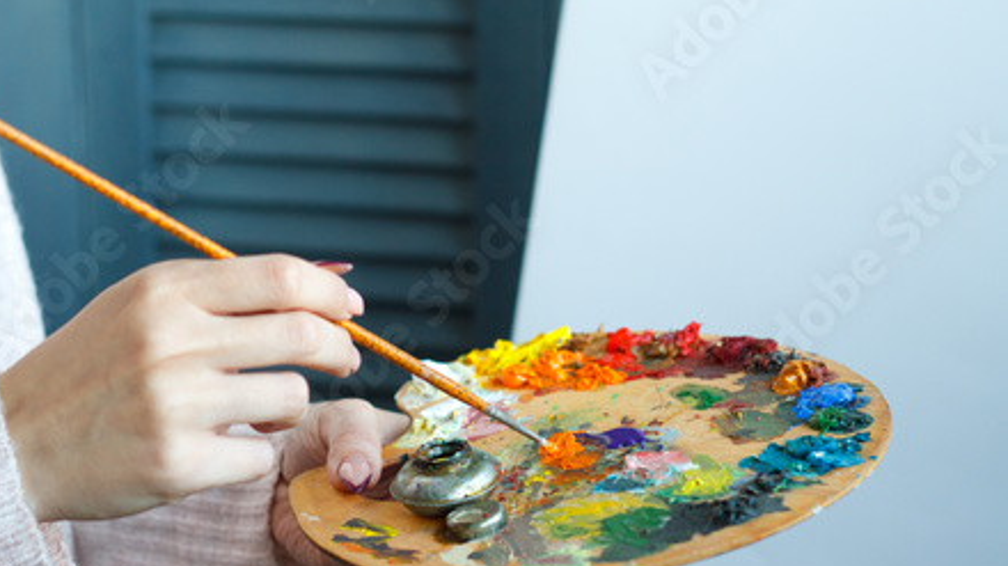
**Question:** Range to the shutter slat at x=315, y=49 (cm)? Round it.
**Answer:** 135 centimeters

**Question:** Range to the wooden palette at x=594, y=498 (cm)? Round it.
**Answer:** 72 centimeters

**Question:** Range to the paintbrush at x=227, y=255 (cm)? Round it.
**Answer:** 74 centimeters

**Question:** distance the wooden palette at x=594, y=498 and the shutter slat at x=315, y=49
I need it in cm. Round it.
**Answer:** 72 centimeters

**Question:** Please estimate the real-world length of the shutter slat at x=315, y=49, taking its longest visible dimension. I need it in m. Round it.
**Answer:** 0.26 meters

